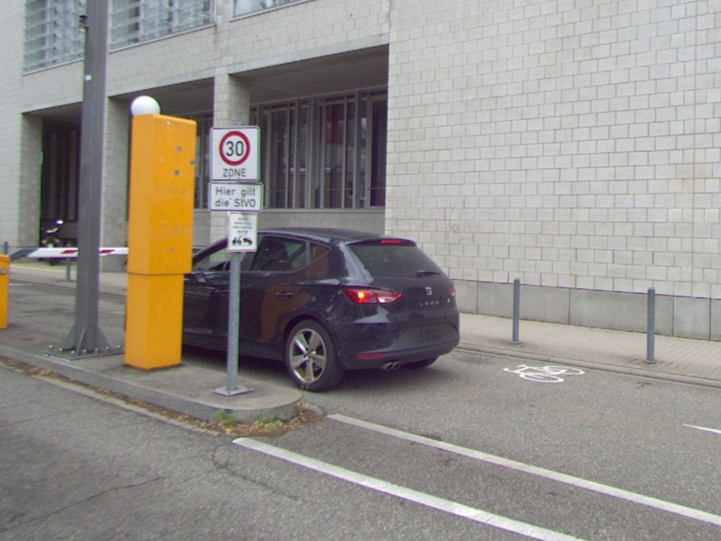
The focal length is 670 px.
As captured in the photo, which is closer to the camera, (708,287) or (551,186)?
(708,287)

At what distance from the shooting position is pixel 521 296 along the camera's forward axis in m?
10.7

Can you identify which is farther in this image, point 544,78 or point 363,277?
point 544,78

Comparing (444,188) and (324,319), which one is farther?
(444,188)

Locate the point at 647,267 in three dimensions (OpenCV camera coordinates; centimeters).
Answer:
(414, -3, 931)

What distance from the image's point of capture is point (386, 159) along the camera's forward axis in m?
12.4

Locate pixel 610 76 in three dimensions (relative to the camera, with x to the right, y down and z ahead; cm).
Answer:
(375, -279, 954)

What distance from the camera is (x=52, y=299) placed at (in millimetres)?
13290

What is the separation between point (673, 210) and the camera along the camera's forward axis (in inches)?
355

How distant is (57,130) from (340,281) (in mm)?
24364

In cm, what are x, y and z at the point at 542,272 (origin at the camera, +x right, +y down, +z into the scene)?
(289, 3, 1044)

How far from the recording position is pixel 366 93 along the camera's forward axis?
16.9 m

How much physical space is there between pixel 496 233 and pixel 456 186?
3.70 feet

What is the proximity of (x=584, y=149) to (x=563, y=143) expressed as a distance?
14.3 inches

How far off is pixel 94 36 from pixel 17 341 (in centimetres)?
328

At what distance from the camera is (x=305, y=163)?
60.5 feet

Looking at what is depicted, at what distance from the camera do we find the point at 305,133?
18.4 meters

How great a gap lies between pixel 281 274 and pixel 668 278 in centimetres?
569

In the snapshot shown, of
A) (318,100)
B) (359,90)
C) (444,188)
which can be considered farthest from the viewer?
(318,100)

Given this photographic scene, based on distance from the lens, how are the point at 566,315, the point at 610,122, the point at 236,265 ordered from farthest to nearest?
the point at 566,315, the point at 610,122, the point at 236,265

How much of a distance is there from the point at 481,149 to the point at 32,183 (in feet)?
76.6

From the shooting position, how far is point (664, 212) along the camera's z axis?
9.10 metres

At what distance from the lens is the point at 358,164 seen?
54.7ft
